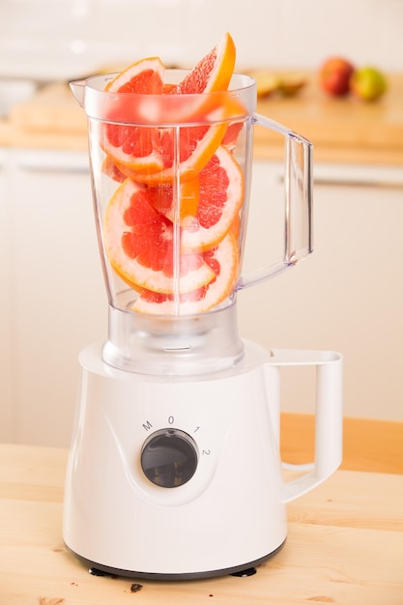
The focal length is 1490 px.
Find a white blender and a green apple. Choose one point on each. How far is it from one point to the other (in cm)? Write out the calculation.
White blender: at (184, 344), depth ≈ 115.5 cm
Green apple: at (368, 83), depth ≈ 266.2 cm
Gap in the image plane ≈ 52.7 cm
Depth gap = 266.2 − 115.5 = 150.7 cm
Straight-line distance = √(gap in the image plane² + depth gap²) = √(52.7² + 150.7²) = 159.6 cm
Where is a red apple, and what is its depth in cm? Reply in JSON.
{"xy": [335, 75], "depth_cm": 274.1}
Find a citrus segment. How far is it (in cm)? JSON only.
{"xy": [148, 244], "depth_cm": 116.2}
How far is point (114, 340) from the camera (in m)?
1.182
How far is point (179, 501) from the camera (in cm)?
114.7
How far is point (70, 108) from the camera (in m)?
2.478
